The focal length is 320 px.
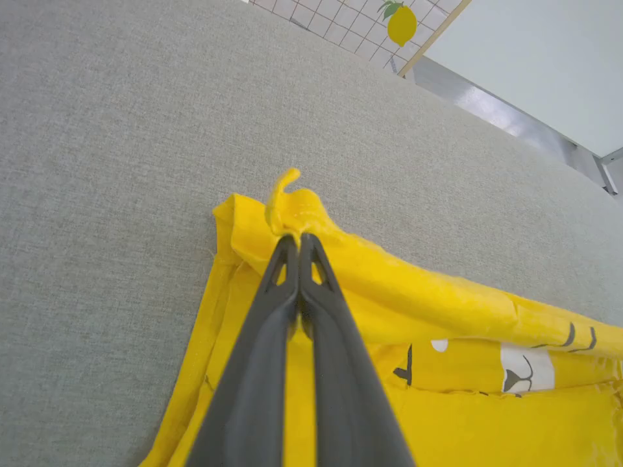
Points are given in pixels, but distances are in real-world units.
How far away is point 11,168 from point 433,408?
31.6 centimetres

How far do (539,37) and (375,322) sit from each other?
1264mm

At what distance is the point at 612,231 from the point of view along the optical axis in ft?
1.684

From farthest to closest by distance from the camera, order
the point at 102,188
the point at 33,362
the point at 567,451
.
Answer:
the point at 567,451 > the point at 102,188 > the point at 33,362

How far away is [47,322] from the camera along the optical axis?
15.0 cm

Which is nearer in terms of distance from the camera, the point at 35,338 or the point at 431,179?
the point at 35,338

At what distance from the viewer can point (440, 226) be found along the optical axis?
0.307 meters

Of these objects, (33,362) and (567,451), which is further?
(567,451)

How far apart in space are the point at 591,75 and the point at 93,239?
1.542 metres

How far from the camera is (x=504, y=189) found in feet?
1.283

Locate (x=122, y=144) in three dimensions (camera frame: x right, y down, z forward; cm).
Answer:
(-12.5, -5.9, 19.7)

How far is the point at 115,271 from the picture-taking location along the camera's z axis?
0.563 ft

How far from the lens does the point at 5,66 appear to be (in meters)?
0.181

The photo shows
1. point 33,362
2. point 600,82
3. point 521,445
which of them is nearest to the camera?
point 33,362

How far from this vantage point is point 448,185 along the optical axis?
0.339m

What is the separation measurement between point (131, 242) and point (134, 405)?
0.290 ft

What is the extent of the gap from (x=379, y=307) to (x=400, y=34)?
35.39 inches

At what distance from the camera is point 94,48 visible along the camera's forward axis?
0.699ft

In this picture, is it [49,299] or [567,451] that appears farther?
[567,451]

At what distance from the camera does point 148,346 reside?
0.553 feet

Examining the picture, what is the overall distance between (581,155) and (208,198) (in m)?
1.899

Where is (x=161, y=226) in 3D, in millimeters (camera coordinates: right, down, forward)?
(-94, -5, 191)

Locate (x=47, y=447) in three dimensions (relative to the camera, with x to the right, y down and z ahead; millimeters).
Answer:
(-125, 102, 138)
